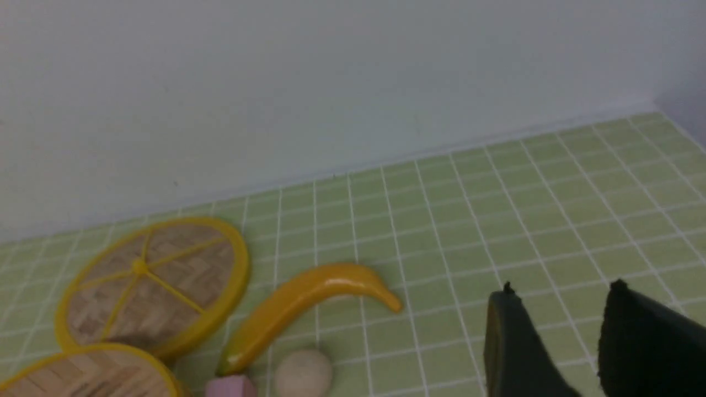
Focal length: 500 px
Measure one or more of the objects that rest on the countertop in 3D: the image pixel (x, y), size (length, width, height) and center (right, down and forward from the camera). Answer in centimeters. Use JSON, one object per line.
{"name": "yellow banana", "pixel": [314, 285], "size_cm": [18.1, 6.4, 2.9], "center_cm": [-4.9, 11.5, 50.2]}

